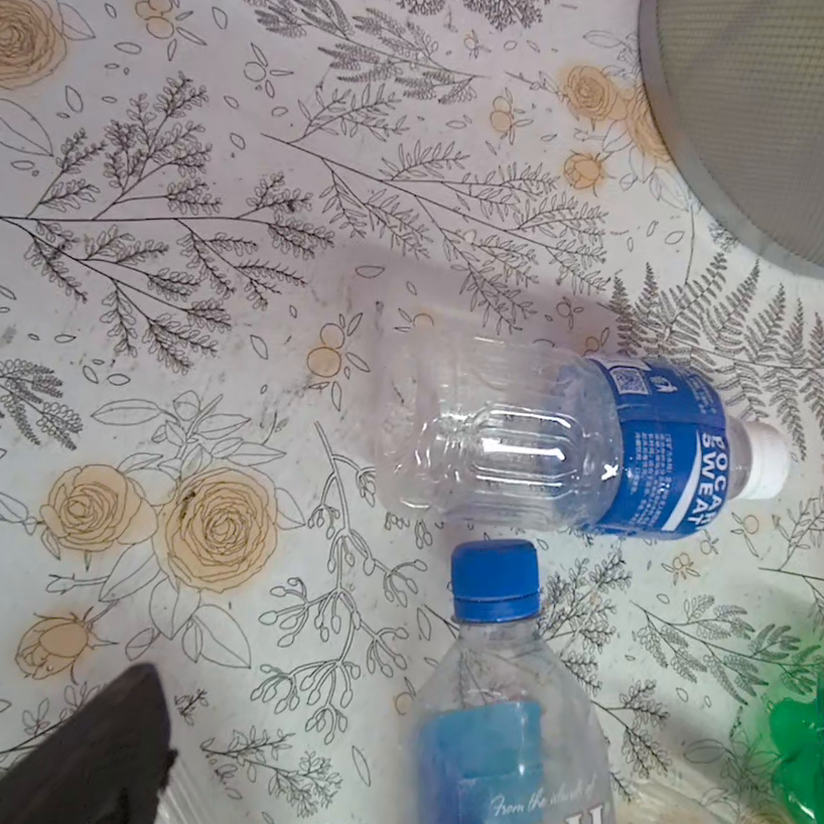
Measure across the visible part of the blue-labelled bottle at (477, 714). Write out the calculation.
Real size ≈ 6.1 cm
Edge pixels: (412, 714), (593, 714)
Apparent size = 593 - 412 = 181 px
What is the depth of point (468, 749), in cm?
20.6
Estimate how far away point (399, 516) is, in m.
0.262
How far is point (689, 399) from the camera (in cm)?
24.8
